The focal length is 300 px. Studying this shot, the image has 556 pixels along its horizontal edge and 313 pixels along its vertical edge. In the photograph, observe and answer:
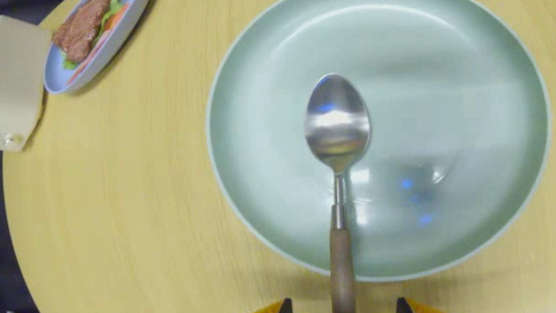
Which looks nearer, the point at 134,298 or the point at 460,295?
the point at 460,295

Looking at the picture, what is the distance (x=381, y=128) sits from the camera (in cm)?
16.6

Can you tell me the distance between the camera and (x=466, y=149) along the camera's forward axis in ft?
0.474

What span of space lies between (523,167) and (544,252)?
7.1 cm

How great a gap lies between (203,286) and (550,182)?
0.260 m

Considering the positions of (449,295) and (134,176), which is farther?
(134,176)

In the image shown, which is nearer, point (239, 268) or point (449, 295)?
point (449, 295)

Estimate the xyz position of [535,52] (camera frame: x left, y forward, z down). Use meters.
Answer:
(-0.173, 0.136, -0.092)

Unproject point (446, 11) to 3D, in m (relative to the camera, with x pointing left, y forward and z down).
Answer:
(-0.102, 0.148, -0.114)

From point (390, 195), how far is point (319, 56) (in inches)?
4.36

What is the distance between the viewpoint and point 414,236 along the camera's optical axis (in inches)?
5.79

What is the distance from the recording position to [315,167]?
0.174 meters

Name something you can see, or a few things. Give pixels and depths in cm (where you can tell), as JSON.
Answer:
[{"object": "cream box", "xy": [0, 82]}, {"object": "pale green plate", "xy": [454, 41], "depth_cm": 15.2}, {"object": "spoon", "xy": [338, 142], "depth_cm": 16.6}]

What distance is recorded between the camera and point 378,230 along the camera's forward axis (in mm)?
156

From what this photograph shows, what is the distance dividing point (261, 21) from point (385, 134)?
0.378 feet

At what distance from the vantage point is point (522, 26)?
0.141 metres

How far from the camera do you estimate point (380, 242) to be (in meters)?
0.154

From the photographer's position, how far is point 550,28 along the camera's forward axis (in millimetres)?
130
